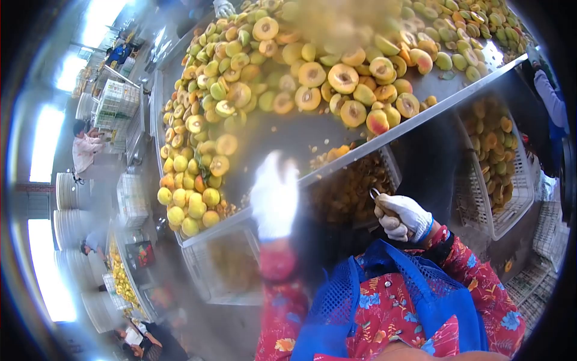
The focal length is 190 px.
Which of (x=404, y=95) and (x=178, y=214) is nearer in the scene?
(x=404, y=95)

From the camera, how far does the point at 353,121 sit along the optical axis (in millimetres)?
404

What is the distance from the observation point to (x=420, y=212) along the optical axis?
0.300 metres

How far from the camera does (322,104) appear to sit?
444 mm

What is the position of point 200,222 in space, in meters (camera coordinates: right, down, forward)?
(-0.319, 0.139, 0.562)

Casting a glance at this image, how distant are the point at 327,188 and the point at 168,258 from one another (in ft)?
5.794

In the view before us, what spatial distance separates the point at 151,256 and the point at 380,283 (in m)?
2.253

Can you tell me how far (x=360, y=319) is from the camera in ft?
0.735

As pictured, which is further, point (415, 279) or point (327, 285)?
point (327, 285)

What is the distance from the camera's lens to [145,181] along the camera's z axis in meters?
1.632

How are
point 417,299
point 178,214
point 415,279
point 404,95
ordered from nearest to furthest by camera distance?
point 417,299
point 415,279
point 404,95
point 178,214

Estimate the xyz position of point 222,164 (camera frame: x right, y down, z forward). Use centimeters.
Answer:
(-21.5, -5.1, 52.9)

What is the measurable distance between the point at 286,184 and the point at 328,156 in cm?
15.5

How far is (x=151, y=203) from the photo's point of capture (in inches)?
60.08

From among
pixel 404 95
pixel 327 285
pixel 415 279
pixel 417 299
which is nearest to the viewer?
pixel 417 299

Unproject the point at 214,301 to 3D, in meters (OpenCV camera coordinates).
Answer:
(-0.413, 0.620, 0.745)

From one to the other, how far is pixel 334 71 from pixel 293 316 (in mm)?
528

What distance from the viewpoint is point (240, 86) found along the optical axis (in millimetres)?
465

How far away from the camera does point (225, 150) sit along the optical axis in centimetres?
52.2

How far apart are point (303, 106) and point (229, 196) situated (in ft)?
1.131

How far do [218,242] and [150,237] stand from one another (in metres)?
1.361

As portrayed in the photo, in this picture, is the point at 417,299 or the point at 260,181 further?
the point at 260,181

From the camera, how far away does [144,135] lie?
1489 millimetres
